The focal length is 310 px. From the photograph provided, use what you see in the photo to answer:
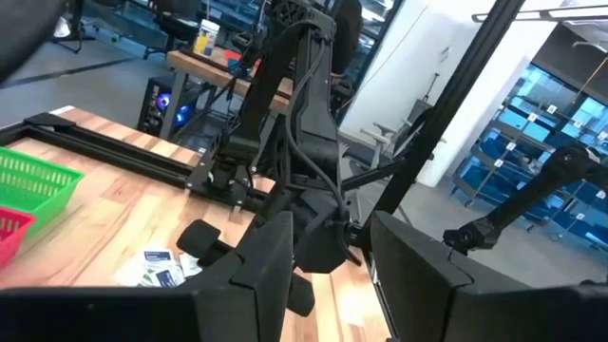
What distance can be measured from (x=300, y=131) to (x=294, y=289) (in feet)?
0.654

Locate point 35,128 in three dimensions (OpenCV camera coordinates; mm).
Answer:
(-511, -85, 576)

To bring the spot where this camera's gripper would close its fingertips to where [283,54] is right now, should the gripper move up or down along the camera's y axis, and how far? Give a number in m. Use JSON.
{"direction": "up", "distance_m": 0.216}

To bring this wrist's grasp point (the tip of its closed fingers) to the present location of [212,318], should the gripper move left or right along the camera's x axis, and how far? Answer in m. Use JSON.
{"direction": "left", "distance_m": 0.022}

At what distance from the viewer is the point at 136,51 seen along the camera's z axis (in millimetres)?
4085

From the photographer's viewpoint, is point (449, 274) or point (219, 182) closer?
point (449, 274)

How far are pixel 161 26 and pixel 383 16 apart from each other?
9.314 ft

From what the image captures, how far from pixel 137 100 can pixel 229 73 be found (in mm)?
1708

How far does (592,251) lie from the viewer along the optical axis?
449.8 centimetres

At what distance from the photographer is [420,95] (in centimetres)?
414.1

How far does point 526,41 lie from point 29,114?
4932 mm

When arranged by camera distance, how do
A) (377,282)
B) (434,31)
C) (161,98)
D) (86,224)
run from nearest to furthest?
1. (86,224)
2. (377,282)
3. (161,98)
4. (434,31)

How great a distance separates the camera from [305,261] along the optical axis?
315 mm

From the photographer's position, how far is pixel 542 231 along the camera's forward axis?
4.792 m

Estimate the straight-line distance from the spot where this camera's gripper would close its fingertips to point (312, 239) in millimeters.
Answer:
206

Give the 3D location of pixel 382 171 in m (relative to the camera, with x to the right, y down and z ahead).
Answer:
(0.160, -0.005, 0.646)

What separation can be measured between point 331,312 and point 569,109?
17.107ft

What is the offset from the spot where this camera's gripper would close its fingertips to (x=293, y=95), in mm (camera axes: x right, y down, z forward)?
(-26, -116, 271)

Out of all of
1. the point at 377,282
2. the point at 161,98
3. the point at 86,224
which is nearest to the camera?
the point at 86,224

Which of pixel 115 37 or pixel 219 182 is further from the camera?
pixel 115 37

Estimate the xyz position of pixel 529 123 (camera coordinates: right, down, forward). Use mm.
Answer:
(3148, -715, 4286)

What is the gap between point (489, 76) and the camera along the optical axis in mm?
3823

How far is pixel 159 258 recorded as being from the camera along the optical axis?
0.457 meters

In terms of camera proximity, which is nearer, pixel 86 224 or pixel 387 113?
pixel 86 224

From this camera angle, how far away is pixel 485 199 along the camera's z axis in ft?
14.011

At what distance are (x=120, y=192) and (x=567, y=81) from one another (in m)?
5.415

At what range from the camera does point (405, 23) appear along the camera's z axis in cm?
400.7
